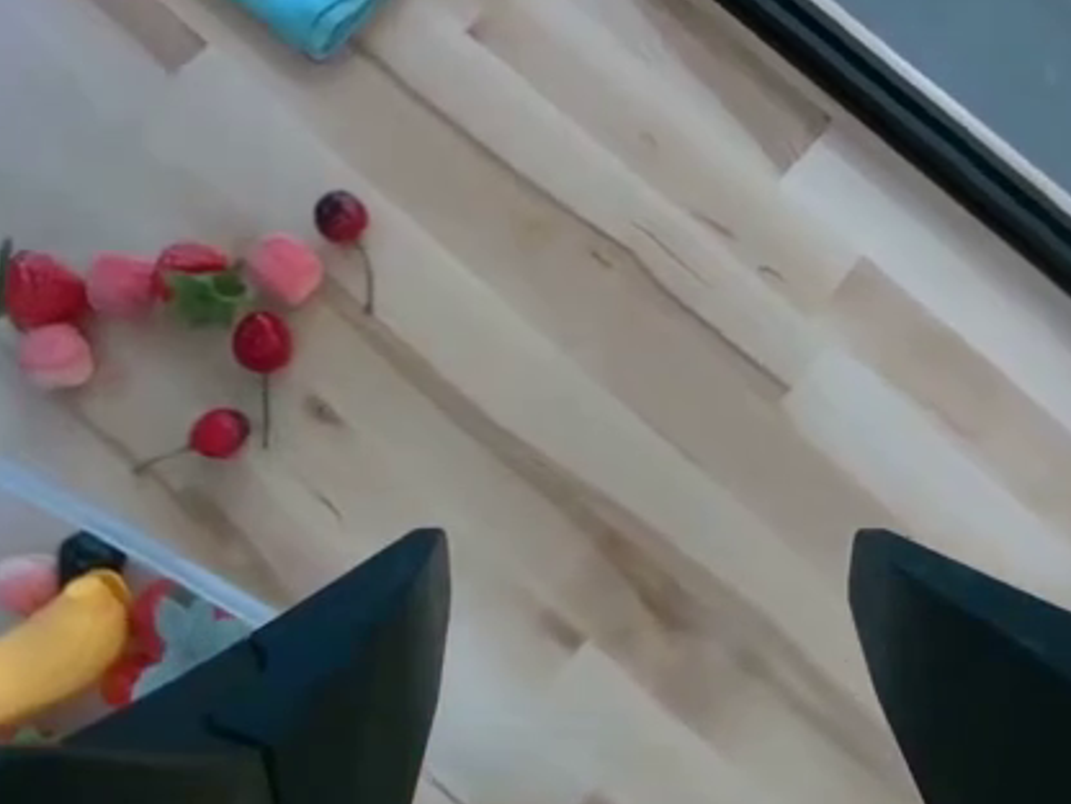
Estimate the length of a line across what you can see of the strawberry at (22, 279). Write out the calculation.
True span ≈ 2.8 cm
Endpoints: (10, 318), (31, 254)
Apparent span = √((31 - 10)² + (318 - 254)²) = 67 px
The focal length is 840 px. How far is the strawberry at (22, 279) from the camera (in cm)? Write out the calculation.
Distance = focal length · true span / apparent span = 840 · 2.8 / 67 = 35.1 cm
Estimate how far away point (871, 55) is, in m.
0.404
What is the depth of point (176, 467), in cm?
36.8
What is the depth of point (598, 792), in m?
0.357
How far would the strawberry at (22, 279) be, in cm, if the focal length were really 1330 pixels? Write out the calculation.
Distance = focal length · true span / apparent span = 1330 · 2.8 / 67 = 55.6 cm
